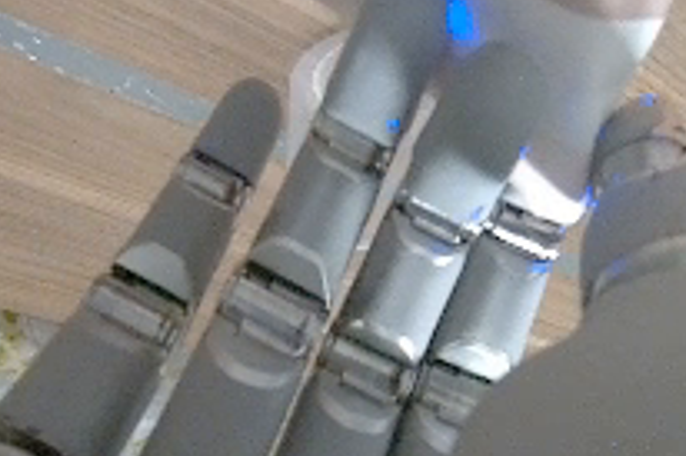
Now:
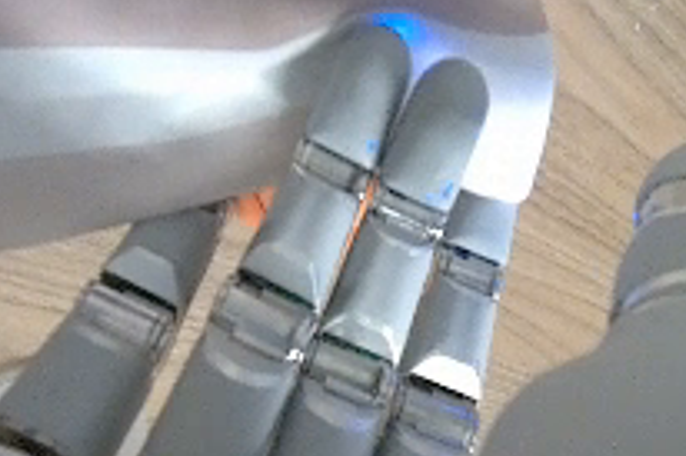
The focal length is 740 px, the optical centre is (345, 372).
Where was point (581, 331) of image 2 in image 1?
out of view
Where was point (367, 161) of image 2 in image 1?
moved
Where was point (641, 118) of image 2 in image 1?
out of view
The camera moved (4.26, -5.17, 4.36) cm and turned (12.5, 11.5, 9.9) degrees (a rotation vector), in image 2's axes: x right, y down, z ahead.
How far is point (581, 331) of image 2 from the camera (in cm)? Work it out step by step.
Match in image 1: out of view, so can't triangulate
Estimated depth ≈ 34.9 cm
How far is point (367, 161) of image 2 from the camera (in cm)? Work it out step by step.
Match in image 1: it moved, so can't triangulate
Estimated depth ≈ 12.4 cm
